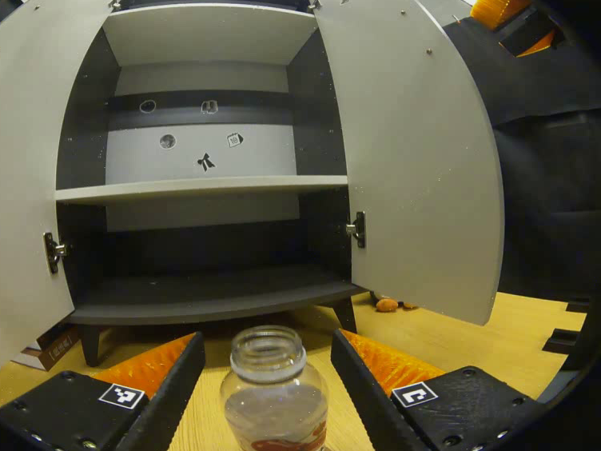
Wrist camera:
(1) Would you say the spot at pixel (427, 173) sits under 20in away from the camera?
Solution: yes
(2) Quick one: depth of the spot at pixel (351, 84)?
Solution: about 14.1in
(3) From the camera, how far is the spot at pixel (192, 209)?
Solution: about 21.3in
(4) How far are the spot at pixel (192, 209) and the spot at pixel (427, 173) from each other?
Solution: about 18.8in
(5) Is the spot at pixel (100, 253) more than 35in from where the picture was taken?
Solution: no
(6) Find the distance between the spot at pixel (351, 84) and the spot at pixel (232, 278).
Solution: about 18.3in
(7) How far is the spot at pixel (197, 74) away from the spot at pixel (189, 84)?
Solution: about 1.6in
